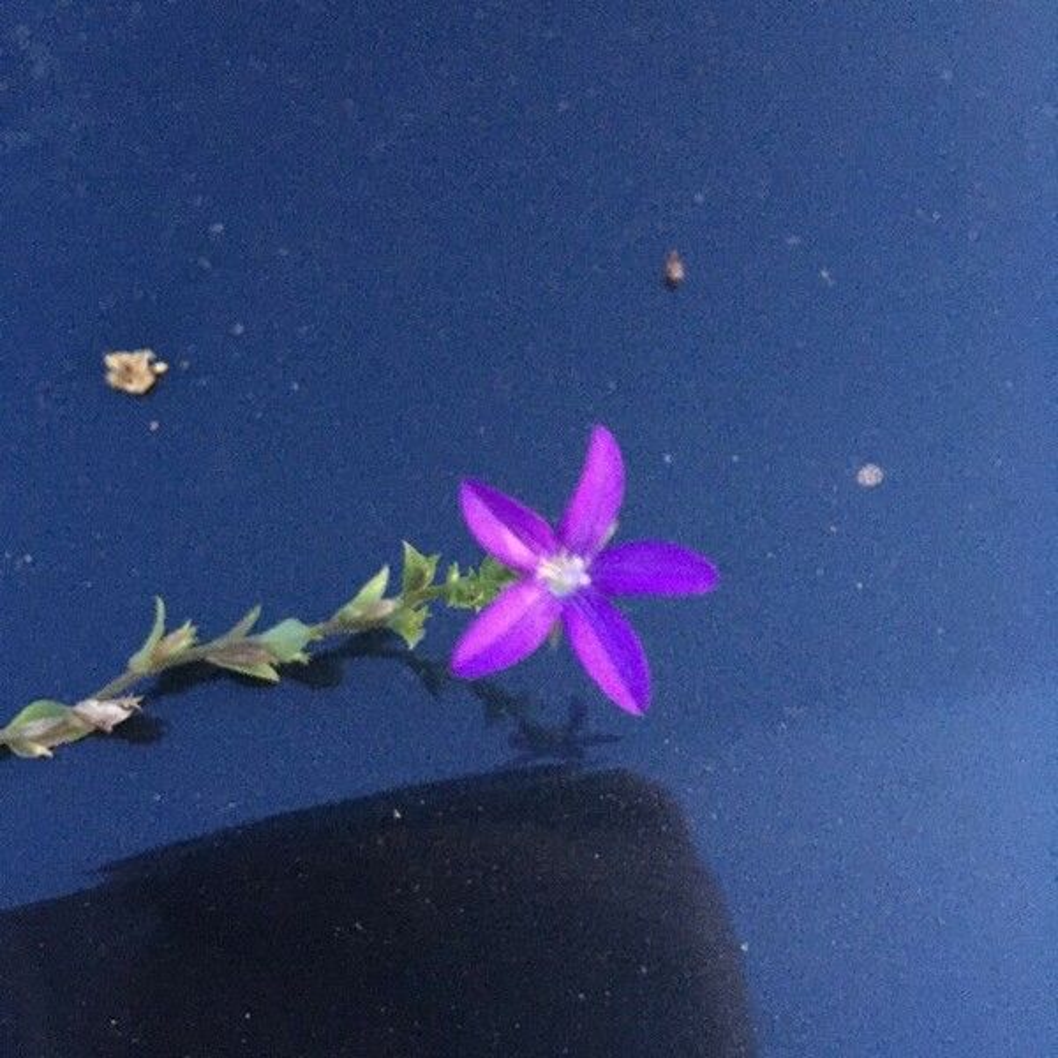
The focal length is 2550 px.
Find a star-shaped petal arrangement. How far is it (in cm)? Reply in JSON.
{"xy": [572, 579], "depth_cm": 16.8}
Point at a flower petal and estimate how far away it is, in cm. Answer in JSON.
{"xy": [595, 496], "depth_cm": 16.7}
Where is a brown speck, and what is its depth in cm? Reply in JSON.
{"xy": [133, 371], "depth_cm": 18.2}
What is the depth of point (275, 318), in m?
0.185
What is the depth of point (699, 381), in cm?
18.9
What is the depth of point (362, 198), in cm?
18.7
